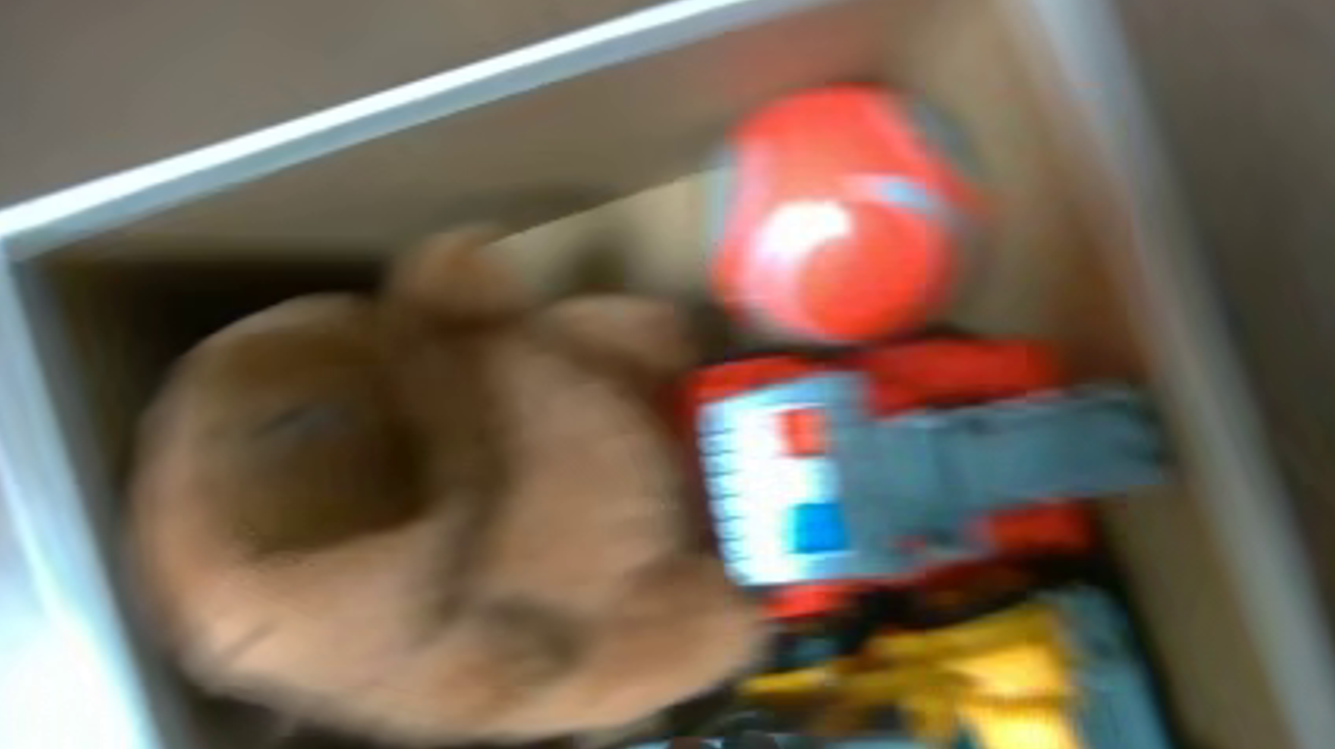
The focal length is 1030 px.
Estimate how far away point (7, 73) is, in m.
0.249
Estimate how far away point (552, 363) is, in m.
0.198
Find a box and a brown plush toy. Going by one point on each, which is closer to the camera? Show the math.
Box: at (552, 136), depth ~ 20.1 cm
Brown plush toy: at (426, 574), depth ~ 17.2 cm
Compare the depths: 17.2 < 20.1
Closer to the camera: brown plush toy
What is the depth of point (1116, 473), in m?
0.189
